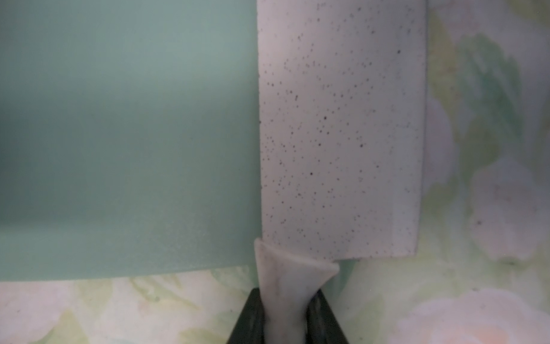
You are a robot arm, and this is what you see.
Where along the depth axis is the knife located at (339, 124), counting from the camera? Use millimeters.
Close to 88 mm.

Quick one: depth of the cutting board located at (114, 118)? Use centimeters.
I'd estimate 9.1 cm.

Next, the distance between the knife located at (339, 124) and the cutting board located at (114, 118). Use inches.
Around 3.9 in.

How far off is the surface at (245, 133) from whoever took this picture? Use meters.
0.090 m.

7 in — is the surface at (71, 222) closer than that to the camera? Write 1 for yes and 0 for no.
1

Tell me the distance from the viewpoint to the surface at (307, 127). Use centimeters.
Depth: 8.9 cm.

